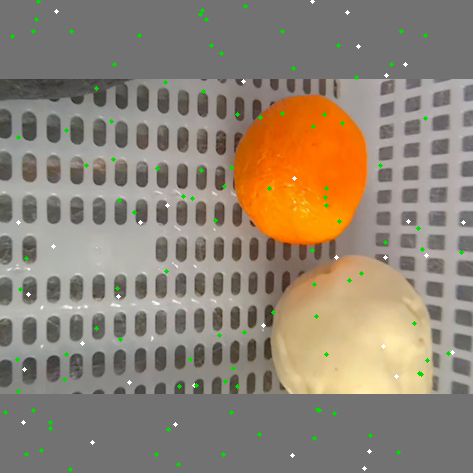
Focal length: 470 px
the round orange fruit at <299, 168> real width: 0.06 meters
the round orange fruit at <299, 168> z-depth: 0.19 meters
